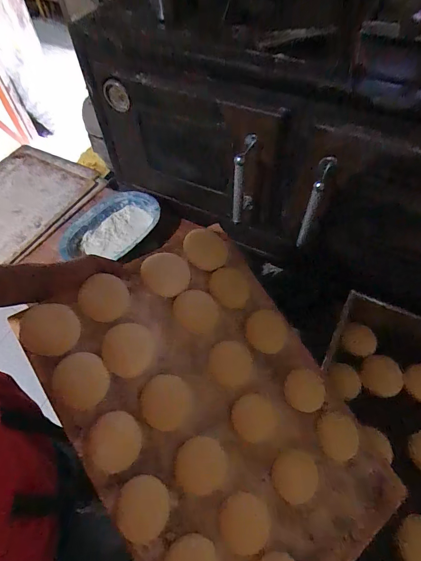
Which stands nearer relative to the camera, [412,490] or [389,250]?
[412,490]

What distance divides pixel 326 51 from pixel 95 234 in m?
0.83

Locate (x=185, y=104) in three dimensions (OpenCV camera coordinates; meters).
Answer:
(-0.062, -0.426, 0.812)

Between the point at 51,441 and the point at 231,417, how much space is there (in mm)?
308

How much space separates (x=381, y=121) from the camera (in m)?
0.66

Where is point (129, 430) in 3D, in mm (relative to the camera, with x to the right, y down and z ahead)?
(-124, 228, 500)

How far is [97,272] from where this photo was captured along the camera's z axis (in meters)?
0.58

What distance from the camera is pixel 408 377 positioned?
2.342ft

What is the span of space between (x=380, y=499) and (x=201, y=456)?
0.32m

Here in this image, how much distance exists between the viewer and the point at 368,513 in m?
0.55

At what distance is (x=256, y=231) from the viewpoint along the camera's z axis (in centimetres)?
104.2

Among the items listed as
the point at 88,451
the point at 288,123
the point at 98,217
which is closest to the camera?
the point at 88,451

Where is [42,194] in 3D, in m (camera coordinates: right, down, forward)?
(-0.636, -0.323, 1.247)

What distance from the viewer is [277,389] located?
59.4 centimetres

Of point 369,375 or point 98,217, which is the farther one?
point 98,217

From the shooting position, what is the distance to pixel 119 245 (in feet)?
3.68

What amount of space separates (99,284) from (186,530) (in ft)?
1.32

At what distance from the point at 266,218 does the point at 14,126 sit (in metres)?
2.04

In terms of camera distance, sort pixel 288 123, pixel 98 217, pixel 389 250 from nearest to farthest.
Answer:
1. pixel 288 123
2. pixel 389 250
3. pixel 98 217

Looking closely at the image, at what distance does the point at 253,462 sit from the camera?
53.6 centimetres

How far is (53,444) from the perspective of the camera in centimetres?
56.4

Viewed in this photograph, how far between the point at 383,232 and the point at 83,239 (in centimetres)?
91.6
